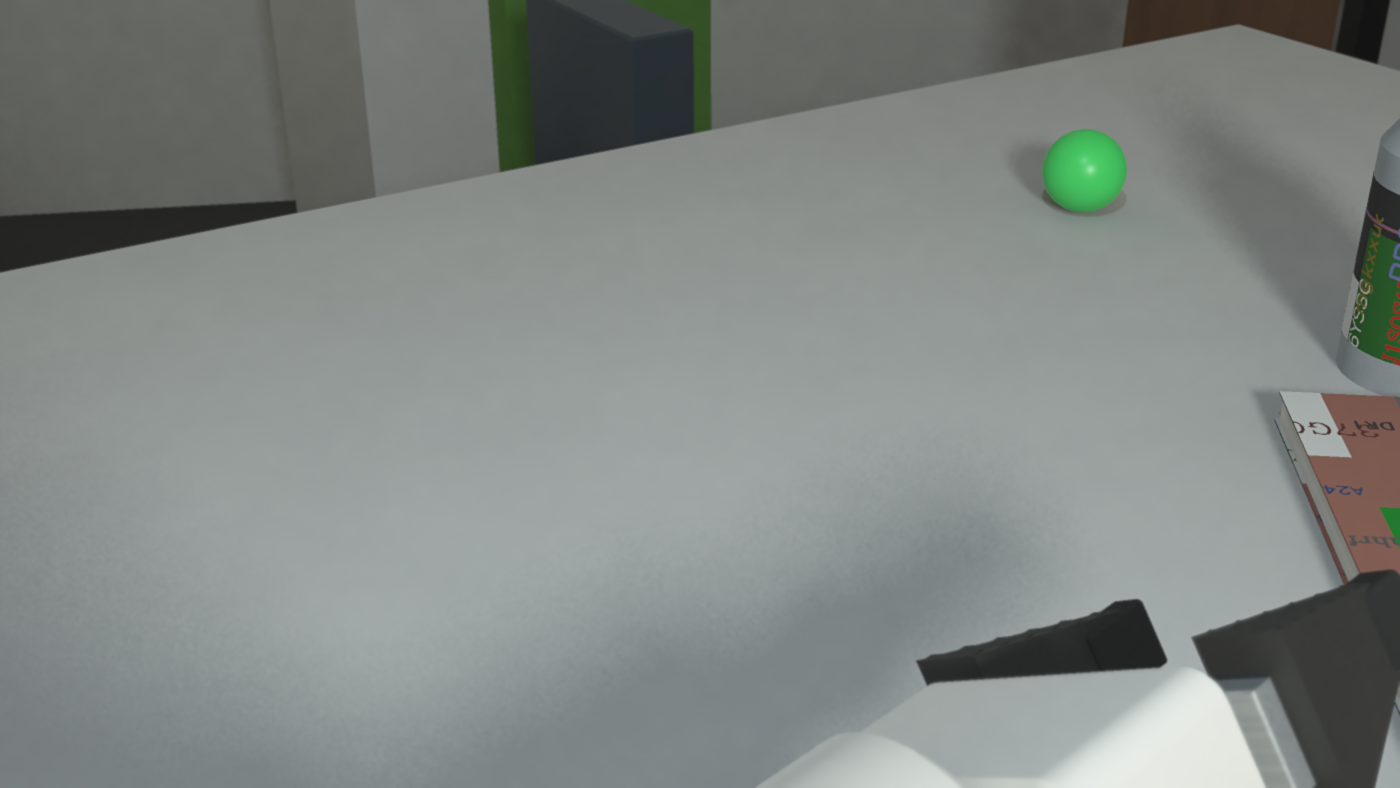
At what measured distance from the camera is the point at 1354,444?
1.927 ft

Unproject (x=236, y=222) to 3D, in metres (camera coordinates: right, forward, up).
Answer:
(-0.948, 3.245, 0.351)

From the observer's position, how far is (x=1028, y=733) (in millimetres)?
290

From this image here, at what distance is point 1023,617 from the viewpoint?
1.691 ft

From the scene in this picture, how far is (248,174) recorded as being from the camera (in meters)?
3.315

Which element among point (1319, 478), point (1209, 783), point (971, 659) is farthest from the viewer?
point (1319, 478)

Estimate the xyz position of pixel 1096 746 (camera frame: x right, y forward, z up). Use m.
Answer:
(0.068, 0.271, -0.060)

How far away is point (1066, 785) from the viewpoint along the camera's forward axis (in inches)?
10.39

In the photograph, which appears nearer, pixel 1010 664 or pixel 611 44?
pixel 1010 664

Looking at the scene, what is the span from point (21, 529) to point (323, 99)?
1.688 meters

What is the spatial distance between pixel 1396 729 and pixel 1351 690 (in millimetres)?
193

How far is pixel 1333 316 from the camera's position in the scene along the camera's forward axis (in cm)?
71.6

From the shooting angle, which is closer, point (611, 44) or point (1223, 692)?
point (1223, 692)

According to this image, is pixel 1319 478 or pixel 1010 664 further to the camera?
pixel 1319 478

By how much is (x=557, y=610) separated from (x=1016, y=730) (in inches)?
9.80

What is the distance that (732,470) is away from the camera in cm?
59.9

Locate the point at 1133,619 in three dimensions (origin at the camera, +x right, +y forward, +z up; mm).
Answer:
(103, 376, -53)

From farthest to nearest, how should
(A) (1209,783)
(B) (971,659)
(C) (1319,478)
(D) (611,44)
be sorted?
(D) (611,44) → (C) (1319,478) → (B) (971,659) → (A) (1209,783)

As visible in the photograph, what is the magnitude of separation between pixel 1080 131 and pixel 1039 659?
0.508 metres

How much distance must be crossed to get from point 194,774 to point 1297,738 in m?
0.304

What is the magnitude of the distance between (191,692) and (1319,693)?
334 mm

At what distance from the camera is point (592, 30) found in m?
2.198

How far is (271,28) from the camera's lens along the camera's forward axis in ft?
10.442
